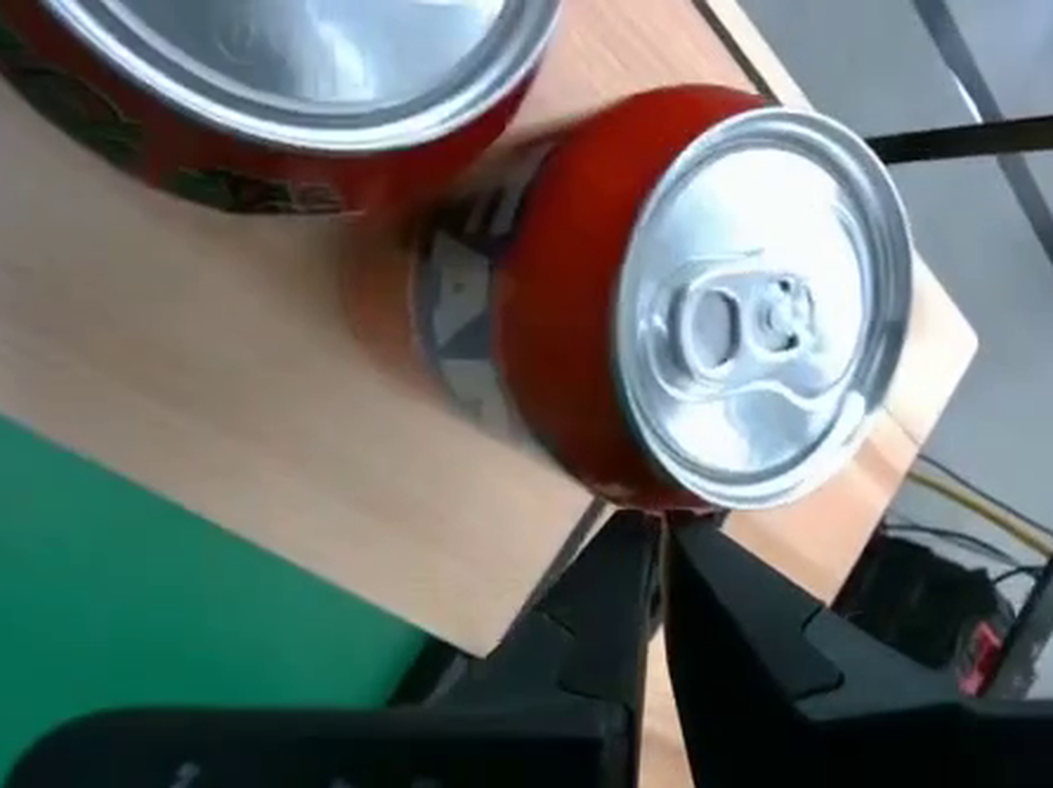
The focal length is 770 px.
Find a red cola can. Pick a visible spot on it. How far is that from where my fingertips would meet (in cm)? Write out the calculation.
Where the fingertips would meet: at (669, 553), depth ≈ 10.9 cm
Red cola can: at (643, 303), depth ≈ 9.9 cm
Ahead = object depth - fingertip depth = 9.9 - 10.9 = -1.0 cm
Right of the fingertips ≈ -0.4 cm
Down from the fingertips ≈ -3.4 cm
Distance = sqrt(ahead^2 + right^2 + down^2) = sqrt((-1.0)^2 + (-0.4)^2 + (-3.4)^2) = 3.6 cm
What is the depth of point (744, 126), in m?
0.099
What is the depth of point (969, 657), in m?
1.311
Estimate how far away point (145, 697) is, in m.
0.231
